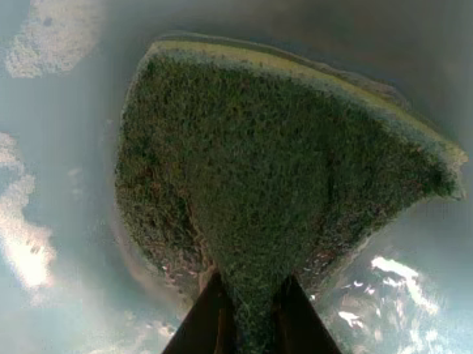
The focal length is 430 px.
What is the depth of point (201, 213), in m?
0.086
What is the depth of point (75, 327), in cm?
10.4
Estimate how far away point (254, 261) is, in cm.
8.4
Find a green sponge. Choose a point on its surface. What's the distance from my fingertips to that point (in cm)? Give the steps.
Where the fingertips would meet: pixel (248, 297), depth ≈ 9.5 cm
Green sponge: pixel (280, 157), depth ≈ 8.2 cm
Forward = object depth - fingertip depth = 8.2 - 9.5 = -1.3 cm
Right of the fingertips ≈ 0.6 cm
Down from the fingertips ≈ -3.2 cm
Distance = sqrt(forward^2 + right^2 + down^2) = sqrt((-1.3)^2 + 0.6^2 + (-3.2)^2) = 3.5 cm
